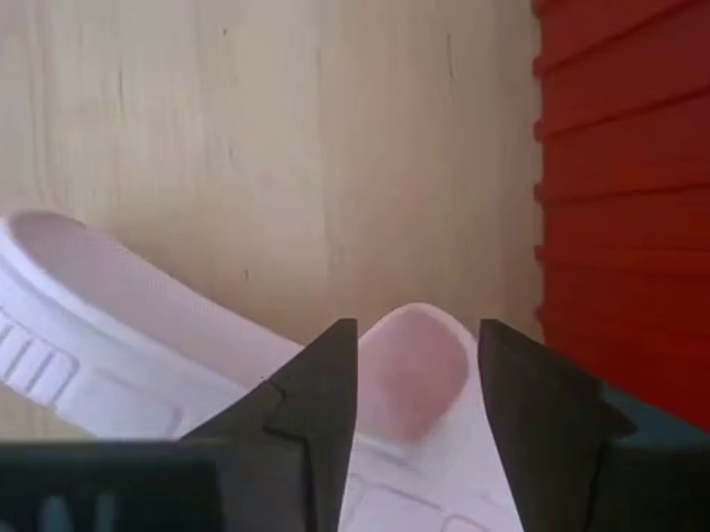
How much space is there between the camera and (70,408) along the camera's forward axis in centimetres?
10.6

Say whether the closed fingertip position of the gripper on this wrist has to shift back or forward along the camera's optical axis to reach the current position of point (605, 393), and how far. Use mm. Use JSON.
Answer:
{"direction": "back", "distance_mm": 39}

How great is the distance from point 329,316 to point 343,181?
0.195 feet

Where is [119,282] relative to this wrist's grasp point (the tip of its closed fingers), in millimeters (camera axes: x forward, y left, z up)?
(34, 85, 13)

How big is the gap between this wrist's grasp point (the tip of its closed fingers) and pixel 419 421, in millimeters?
31

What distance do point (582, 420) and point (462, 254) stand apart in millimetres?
170

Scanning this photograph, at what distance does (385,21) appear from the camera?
209mm

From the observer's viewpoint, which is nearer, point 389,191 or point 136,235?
point 136,235

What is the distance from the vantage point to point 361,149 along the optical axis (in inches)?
8.24

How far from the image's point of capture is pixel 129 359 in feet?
0.354

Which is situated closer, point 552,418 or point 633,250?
point 552,418

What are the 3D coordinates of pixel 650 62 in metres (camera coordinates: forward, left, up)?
(0.168, -0.109, 0.075)

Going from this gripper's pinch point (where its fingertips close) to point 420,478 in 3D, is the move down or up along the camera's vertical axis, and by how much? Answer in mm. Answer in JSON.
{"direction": "down", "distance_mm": 36}

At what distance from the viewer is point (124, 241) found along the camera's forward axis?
0.597 ft

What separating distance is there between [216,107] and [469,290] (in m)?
0.140

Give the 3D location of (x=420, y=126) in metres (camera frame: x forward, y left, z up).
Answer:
(0.218, -0.031, 0.064)

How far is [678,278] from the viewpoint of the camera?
0.545ft

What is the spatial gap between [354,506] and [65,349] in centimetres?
7.6

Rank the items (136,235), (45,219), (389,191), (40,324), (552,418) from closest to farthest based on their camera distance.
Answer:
(552,418) → (40,324) → (45,219) → (136,235) → (389,191)

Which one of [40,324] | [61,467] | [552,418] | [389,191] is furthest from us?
[389,191]

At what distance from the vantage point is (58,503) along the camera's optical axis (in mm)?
35

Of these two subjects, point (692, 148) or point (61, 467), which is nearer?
point (61, 467)

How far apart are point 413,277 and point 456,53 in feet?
0.352

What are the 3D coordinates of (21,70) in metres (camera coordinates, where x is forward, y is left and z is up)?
(0.168, 0.113, 0.067)

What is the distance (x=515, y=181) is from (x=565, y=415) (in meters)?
0.190

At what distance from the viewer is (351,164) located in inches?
8.20

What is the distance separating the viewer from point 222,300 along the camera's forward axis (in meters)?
0.194
